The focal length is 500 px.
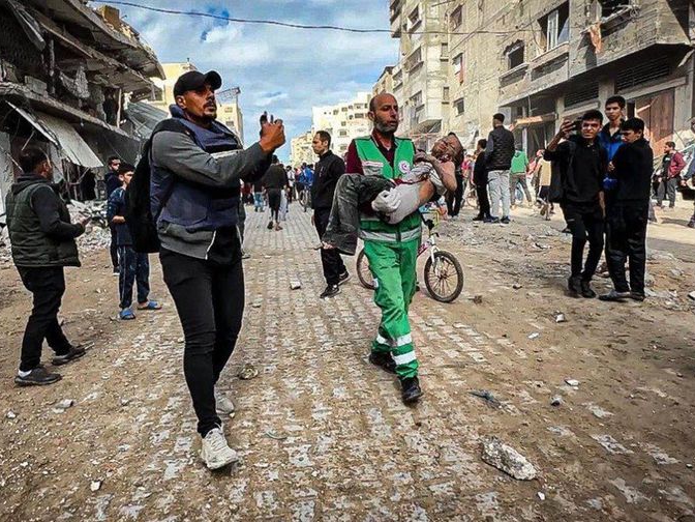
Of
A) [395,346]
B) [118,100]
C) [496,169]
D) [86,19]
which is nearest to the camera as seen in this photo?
[395,346]

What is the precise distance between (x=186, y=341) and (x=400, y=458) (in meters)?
1.27

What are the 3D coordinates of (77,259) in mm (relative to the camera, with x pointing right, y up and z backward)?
(-2258, 13, -4096)

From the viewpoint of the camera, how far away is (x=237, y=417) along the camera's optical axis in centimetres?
311

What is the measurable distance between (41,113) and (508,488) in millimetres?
17853

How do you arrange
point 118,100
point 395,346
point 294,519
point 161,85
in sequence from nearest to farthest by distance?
point 294,519 < point 395,346 < point 118,100 < point 161,85

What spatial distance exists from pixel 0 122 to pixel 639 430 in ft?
55.9

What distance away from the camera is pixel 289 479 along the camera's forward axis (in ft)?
8.13

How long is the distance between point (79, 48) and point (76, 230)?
55.9 feet

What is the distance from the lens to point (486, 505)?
227 centimetres

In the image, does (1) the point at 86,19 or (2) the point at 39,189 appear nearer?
(2) the point at 39,189

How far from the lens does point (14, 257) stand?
12.5 ft

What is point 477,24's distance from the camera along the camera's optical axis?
29.9 meters

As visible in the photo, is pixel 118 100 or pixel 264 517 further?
pixel 118 100

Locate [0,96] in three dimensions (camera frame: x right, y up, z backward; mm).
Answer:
(-9392, 4436, -13194)

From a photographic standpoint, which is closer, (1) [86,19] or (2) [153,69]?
(1) [86,19]

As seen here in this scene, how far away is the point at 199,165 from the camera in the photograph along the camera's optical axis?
7.62 ft

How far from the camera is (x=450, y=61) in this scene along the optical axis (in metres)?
35.5

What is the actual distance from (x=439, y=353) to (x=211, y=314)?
2218 millimetres

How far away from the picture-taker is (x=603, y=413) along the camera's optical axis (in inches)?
122

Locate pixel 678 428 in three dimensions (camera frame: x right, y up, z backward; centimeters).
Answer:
(186, -94, -291)

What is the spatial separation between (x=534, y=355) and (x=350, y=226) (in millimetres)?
1917

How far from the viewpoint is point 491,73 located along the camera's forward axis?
29.0m
